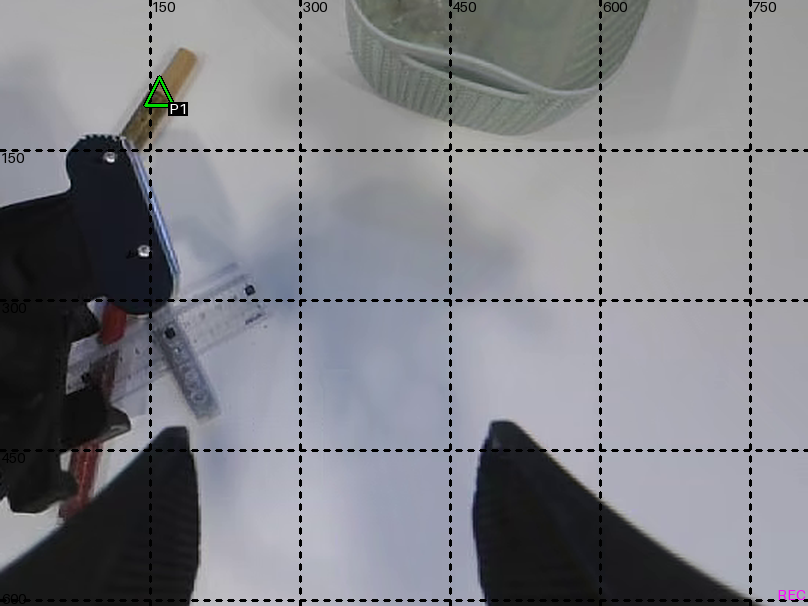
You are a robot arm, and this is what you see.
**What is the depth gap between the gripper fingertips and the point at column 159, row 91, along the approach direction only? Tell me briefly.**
13.5 inches from the fingertips.

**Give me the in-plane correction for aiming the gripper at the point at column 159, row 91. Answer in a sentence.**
I'd say 3.8 inches to the left and 0.2 inches up.

